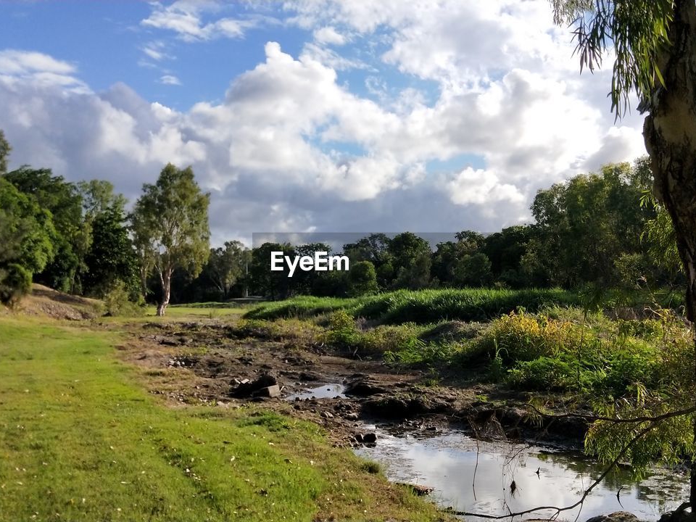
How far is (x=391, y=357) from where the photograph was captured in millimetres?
17710

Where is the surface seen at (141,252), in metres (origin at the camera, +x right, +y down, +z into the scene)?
(-13.05, -0.52, 42.01)

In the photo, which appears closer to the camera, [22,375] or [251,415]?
[251,415]

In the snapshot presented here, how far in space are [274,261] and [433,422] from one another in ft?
158

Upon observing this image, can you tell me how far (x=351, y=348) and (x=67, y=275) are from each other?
26574 millimetres

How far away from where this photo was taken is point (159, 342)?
21283mm

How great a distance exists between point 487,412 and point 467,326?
9.27 m

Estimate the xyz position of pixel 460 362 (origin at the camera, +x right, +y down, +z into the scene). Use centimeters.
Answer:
(269, 241, 1528)

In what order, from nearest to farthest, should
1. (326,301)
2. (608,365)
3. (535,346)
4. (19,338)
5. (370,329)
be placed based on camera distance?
1. (608,365)
2. (535,346)
3. (19,338)
4. (370,329)
5. (326,301)

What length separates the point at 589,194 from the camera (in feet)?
101

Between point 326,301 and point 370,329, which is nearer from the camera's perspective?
point 370,329

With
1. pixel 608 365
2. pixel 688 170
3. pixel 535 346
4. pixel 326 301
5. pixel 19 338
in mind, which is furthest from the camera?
pixel 326 301

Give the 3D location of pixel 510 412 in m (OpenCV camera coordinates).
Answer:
(2.46, 2.30, 9.65)

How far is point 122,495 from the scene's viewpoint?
18.7 ft

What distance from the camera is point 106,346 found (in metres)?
18.6

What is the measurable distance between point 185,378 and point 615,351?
28.3 feet

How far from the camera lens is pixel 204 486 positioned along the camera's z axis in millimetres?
6032

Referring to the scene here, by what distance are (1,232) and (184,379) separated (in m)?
15.2

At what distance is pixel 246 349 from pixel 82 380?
8849 millimetres

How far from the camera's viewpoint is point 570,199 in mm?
31236

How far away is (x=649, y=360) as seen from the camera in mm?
10906

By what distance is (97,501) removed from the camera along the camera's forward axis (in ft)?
18.2

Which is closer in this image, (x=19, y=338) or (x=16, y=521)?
(x=16, y=521)
